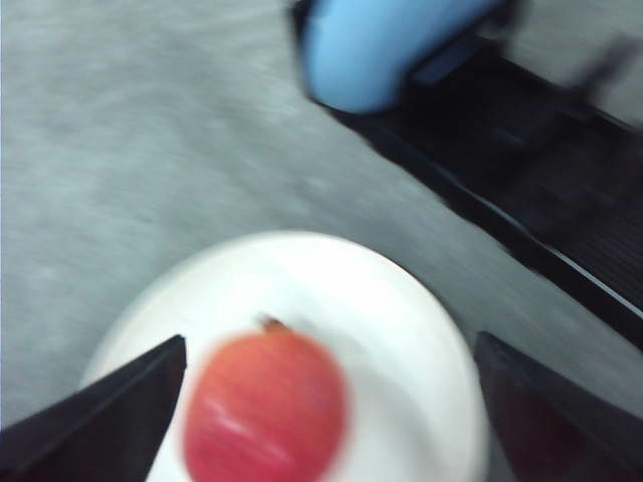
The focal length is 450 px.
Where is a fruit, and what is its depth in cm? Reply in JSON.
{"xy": [266, 419], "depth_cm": 19.3}
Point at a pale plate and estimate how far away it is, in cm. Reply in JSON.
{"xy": [418, 427], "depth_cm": 22.2}
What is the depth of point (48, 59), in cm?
43.1
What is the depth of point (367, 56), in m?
0.242
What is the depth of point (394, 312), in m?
0.250
